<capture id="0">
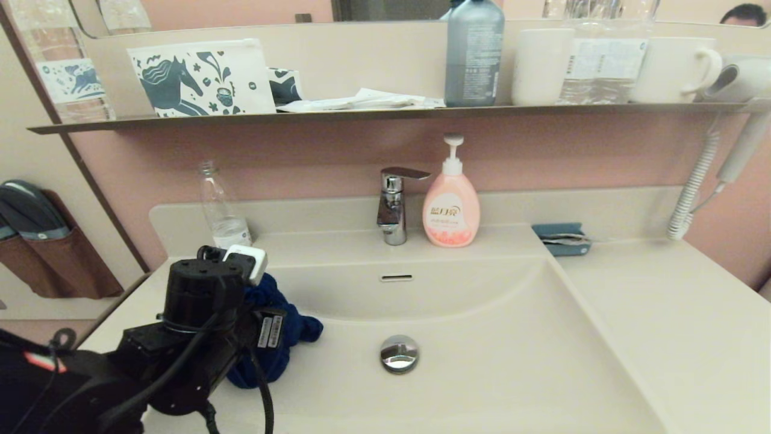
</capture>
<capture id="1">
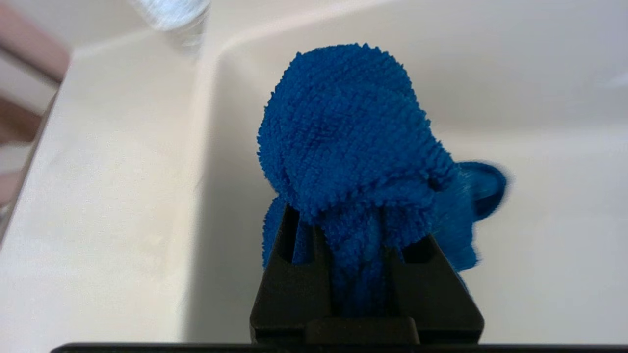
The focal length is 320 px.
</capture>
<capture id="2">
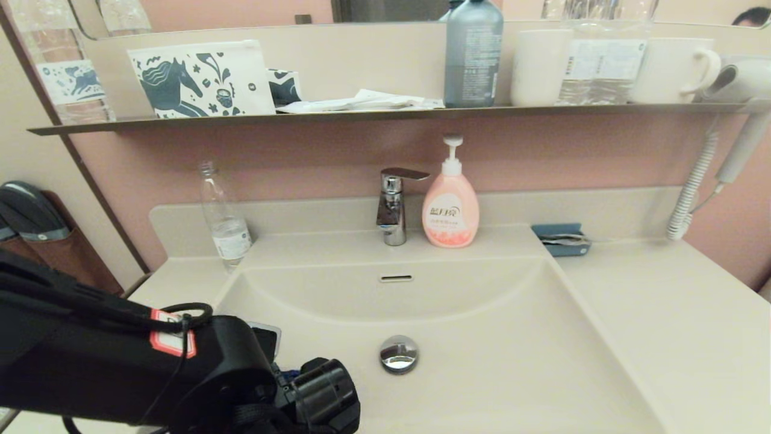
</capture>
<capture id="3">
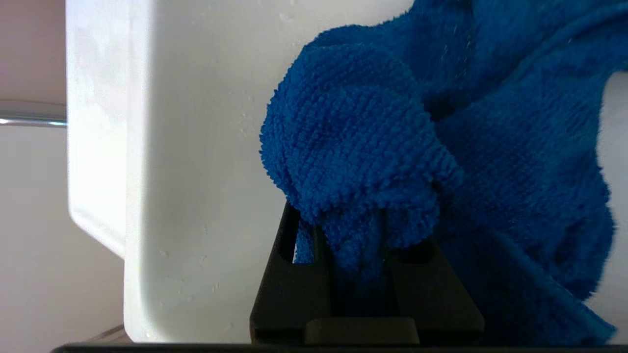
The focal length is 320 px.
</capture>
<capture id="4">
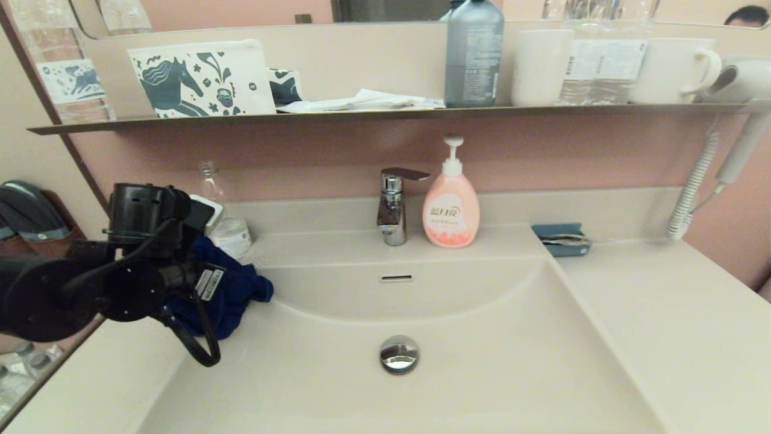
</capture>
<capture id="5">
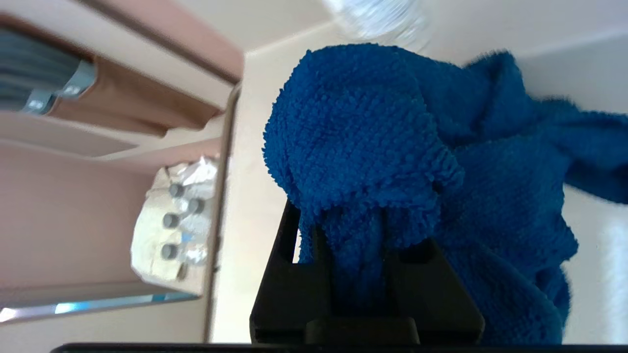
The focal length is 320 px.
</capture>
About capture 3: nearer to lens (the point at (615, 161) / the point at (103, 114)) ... point at (615, 161)
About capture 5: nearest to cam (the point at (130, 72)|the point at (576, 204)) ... point at (576, 204)
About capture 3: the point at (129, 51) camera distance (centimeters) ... 24
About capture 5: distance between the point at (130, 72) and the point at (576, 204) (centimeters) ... 51
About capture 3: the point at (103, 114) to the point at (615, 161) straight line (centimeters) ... 36
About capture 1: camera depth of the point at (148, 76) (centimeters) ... 33
